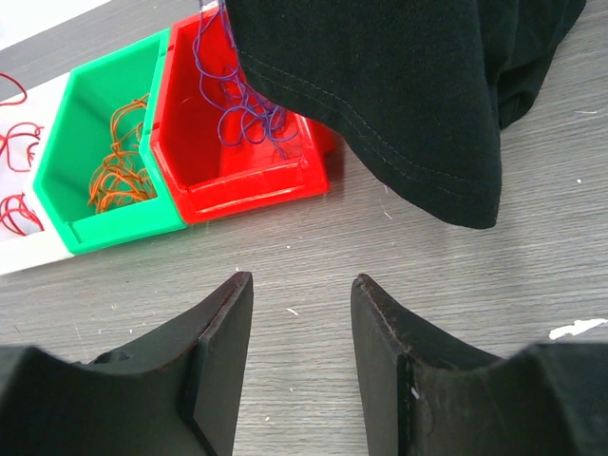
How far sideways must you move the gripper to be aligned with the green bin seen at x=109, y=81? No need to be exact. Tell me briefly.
Close to 191 millimeters to the left.

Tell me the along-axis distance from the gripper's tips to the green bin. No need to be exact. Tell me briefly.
291 millimeters ahead.

